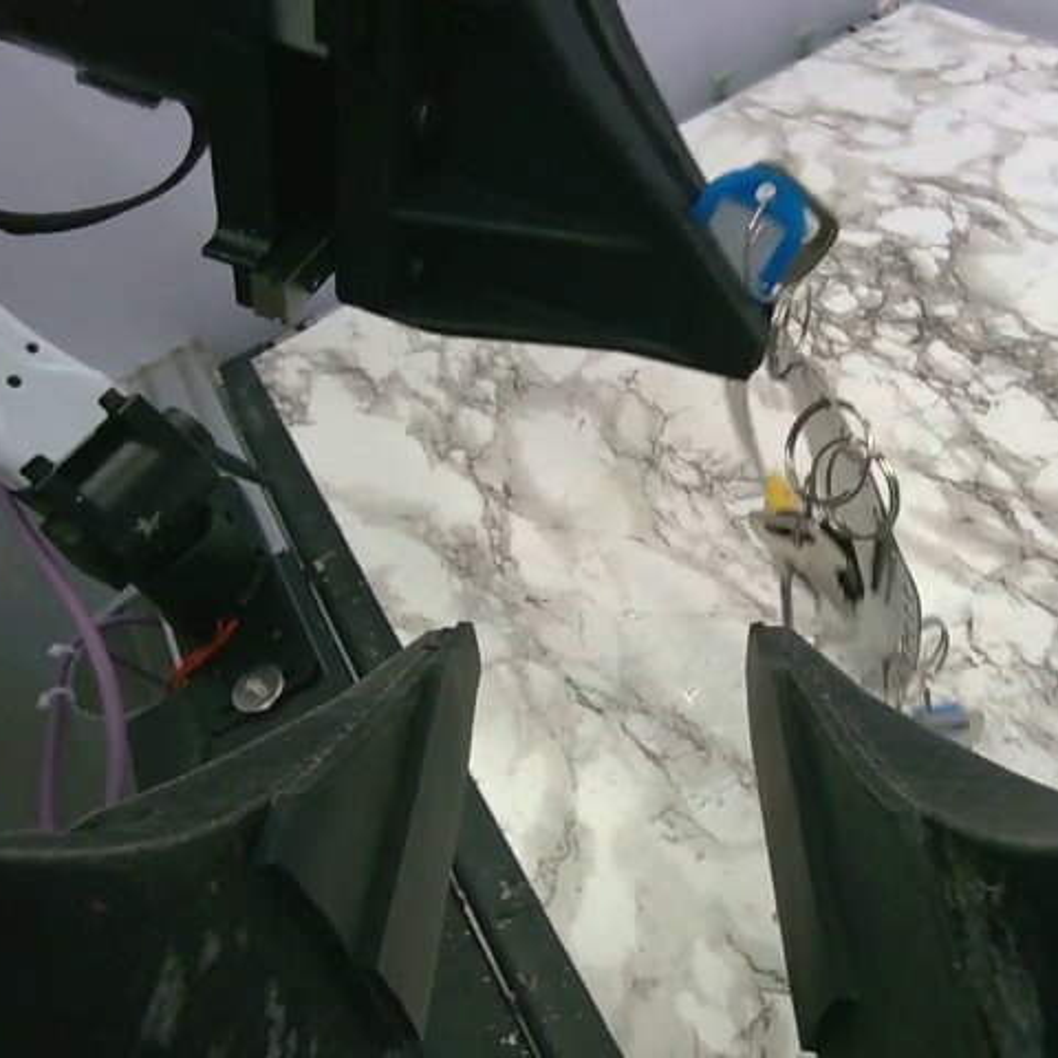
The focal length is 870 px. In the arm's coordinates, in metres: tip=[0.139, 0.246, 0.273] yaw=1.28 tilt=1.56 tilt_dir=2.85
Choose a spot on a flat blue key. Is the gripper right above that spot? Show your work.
Flat blue key: at (752, 212)
Going straight down, the gripper lands at: (755, 985)
Error right in the image ≈ 0.035 m
Error up in the image ≈ 0.073 m
Image right, in the arm's axes = (cos(yaw), sin(yaw)) = (cos(1.28), sin(1.28)) = (0.287, 0.958)
Image up, in the arm's axes = (-sin(yaw), cos(yaw)) = (-0.958, 0.287)
Move = error right * image right + error up * image up = 0.035 * (0.287, 0.958) + 0.073 * (-0.958, 0.287) = (-0.060, 0.054) m
Target = tip + move = (0.139, 0.246) + (-0.060, 0.054) = (0.079, 0.300) m
Distance to move = sqrt((-0.060)^2 + 0.054^2) = 0.081 m
Lined up (within 0.02 m)? 0.081 >= 0.02, so no
